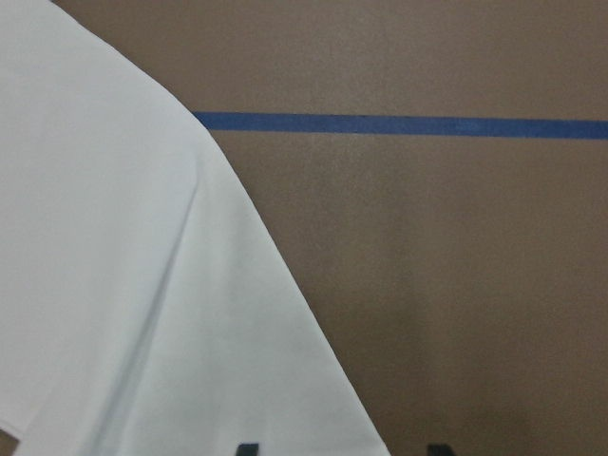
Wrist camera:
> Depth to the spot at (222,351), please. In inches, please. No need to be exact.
7 in
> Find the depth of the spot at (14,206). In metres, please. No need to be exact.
0.20 m
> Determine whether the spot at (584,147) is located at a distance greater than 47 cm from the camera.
no
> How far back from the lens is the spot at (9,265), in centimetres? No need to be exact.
19 cm
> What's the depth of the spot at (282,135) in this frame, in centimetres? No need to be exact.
21 cm
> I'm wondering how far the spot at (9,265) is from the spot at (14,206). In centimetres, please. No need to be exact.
3 cm
